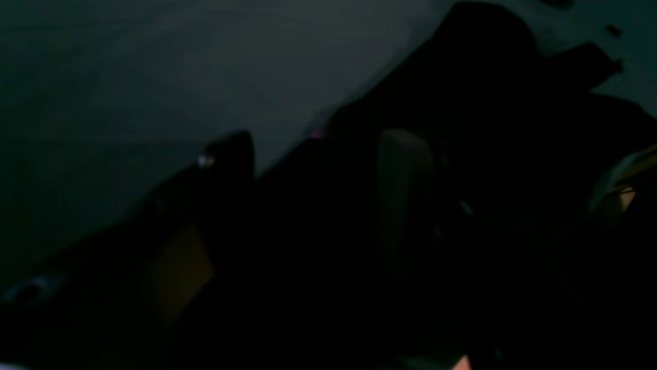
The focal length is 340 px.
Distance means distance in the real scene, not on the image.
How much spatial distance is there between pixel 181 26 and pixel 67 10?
4.50 inches

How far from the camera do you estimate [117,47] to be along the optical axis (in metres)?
0.315

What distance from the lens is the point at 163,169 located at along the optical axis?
275 mm

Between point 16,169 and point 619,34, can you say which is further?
point 619,34

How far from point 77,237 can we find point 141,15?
0.224 meters

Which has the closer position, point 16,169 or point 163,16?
point 16,169

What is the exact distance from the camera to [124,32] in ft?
1.057

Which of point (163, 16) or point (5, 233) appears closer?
point (5, 233)

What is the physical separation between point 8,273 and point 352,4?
0.387 metres

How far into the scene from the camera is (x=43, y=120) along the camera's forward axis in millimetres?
282

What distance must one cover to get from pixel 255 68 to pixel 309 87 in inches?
2.17

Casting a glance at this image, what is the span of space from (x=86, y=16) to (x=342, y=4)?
260mm

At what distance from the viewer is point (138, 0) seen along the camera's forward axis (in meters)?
0.339

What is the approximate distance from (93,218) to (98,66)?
0.147 meters

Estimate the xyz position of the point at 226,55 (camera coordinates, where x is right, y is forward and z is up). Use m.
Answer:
(-0.099, 0.324, 0.125)

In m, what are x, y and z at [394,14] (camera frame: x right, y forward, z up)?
(0.072, 0.364, 0.186)

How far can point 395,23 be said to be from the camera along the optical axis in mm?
360

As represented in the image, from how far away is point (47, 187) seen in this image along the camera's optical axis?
0.857 ft

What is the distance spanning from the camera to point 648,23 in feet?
1.326

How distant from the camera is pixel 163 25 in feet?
1.081

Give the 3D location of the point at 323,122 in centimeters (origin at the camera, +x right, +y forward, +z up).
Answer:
(-0.5, 30.6, 5.7)
